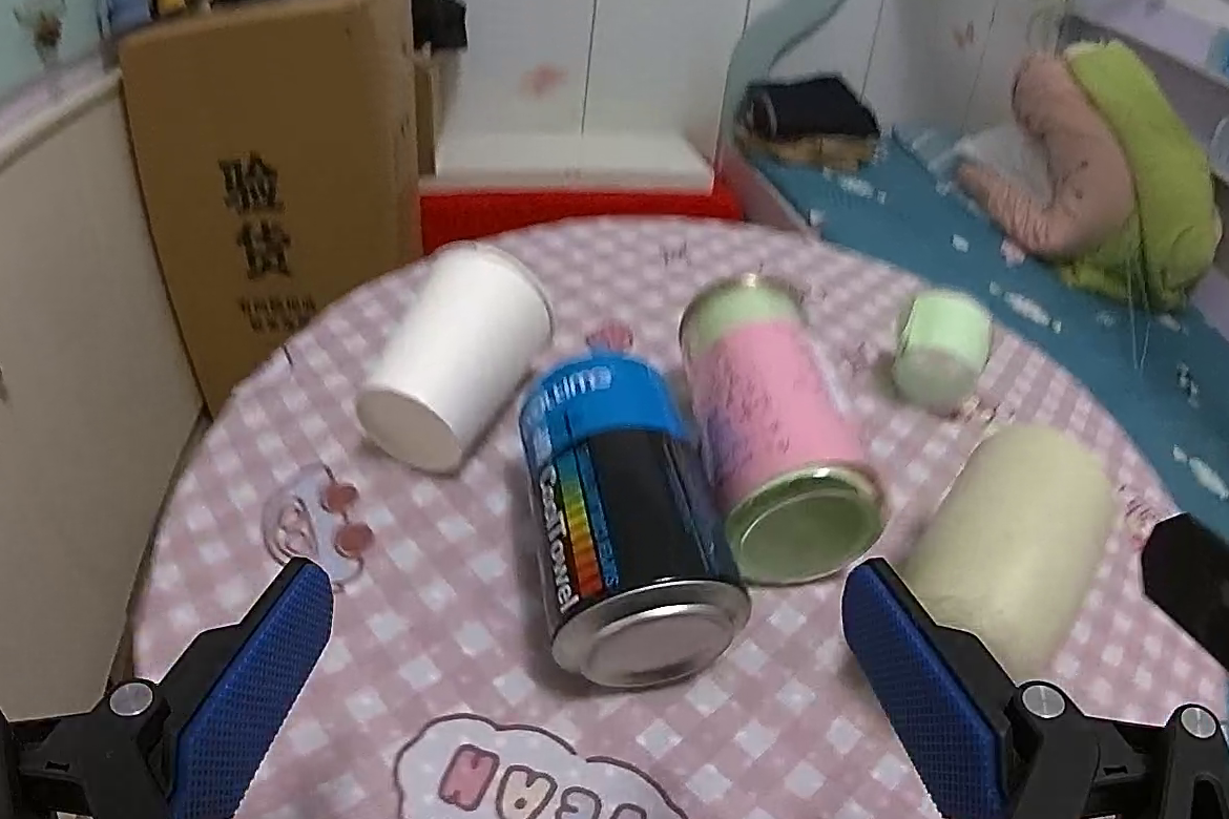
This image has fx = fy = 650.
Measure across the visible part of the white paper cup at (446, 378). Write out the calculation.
True size ≈ 10.6 cm
Endpoints: (400, 462), (514, 259)
Size in pixels = sqrt((514 - 400)^2 + (462 - 259)^2) = 233 px
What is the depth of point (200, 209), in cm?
88.8
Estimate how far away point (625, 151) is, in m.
1.50
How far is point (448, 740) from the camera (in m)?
0.19
